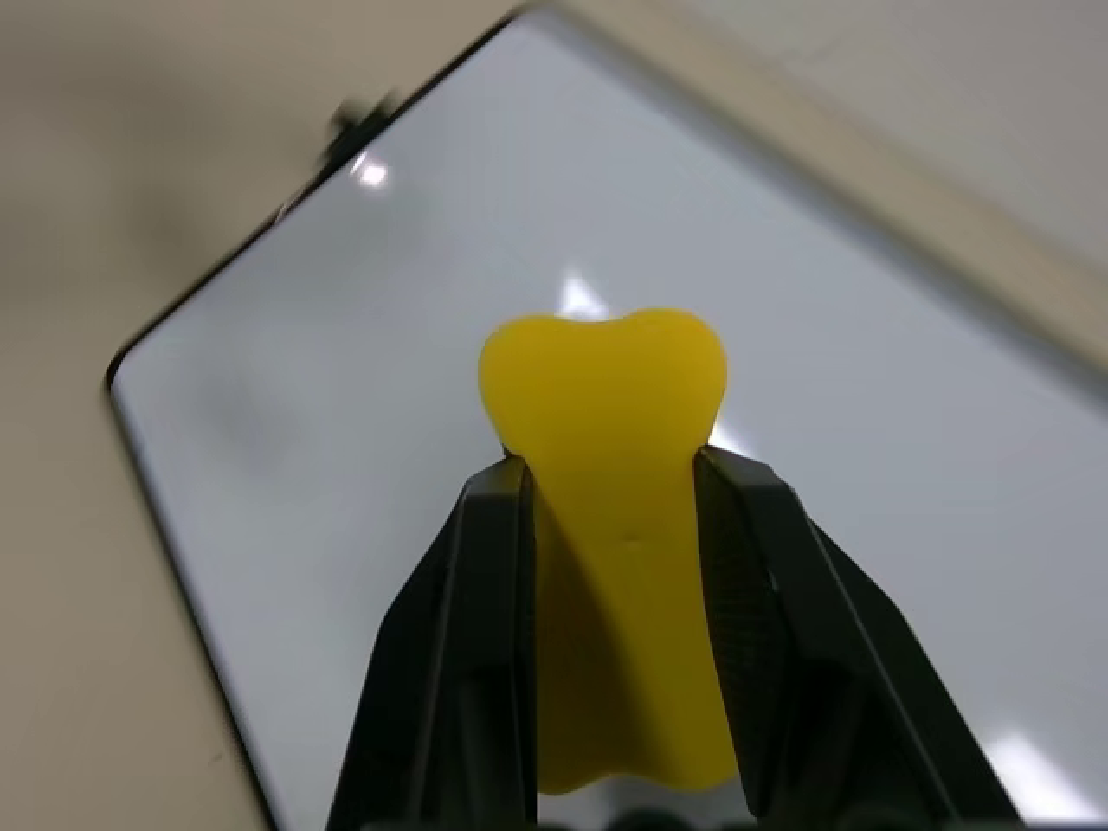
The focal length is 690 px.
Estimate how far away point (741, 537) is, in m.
0.075
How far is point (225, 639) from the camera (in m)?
0.169
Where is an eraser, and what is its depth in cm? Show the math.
Location: (605, 521)
Edges: (600, 319), (613, 774)
Size in pixels = √((613 - 600)² + (774 - 319)²) = 455 px
Physical size ≈ 6.4 cm
Distance from the camera = focal length · physical size / size in pixels = 690 · 6.4 / 455 = 9.7 cm
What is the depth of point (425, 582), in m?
0.072
